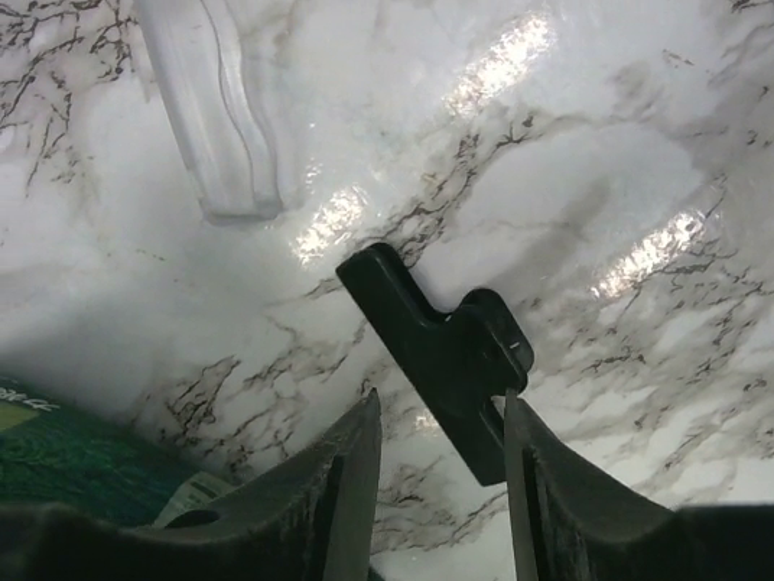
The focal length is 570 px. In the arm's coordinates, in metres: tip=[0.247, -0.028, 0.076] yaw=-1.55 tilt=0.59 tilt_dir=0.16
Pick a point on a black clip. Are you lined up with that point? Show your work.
Black clip: at (467, 356)
Where the gripper would land: (461, 354)
Gap right in the picture ≈ 0.002 m
Gap up in the picture ≈ -0.001 m
Picture right, in the arm's axes = (cos(yaw), sin(yaw)) = (cos(-1.55), sin(-1.55)) = (0.021, -1.000)
Picture up, in the arm's axes = (-sin(yaw), cos(yaw)) = (1.000, 0.021)
Move = gap right × picture right + gap up × picture up = 0.002 × (0.021, -1.000) + (-0.001) × (1.000, 0.021) = (-0.001, -0.002) m
New position = tip + move = (0.247, -0.028) + (-0.001, -0.002) = (0.246, -0.030) m
Length of the move = √((-0.001)² + (-0.002)²) = 0.002 m
Lined up (within 0.02 m)? 0.002 < 0.02, so yes
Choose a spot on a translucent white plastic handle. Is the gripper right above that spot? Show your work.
Translucent white plastic handle: at (188, 23)
Where the gripper would land: (461, 354)
Gap right in the picture ≈ -0.088 m
Gap up in the picture ≈ 0.108 m
Picture right, in the arm's axes = (cos(yaw), sin(yaw)) = (cos(-1.55), sin(-1.55)) = (0.021, -1.000)
Picture up, in the arm's axes = (-sin(yaw), cos(yaw)) = (1.000, 0.021)
Move = gap right × picture right + gap up × picture up = -0.088 × (0.021, -1.000) + 0.108 × (1.000, 0.021) = (0.106, 0.090) m
New position = tip + move = (0.247, -0.028) + (0.106, 0.090) = (0.353, 0.062) m
Length of the move = √(0.106² + 0.090²) = 0.139 m
Lined up (within 0.02 m)? 0.139 ≥ 0.02, so no
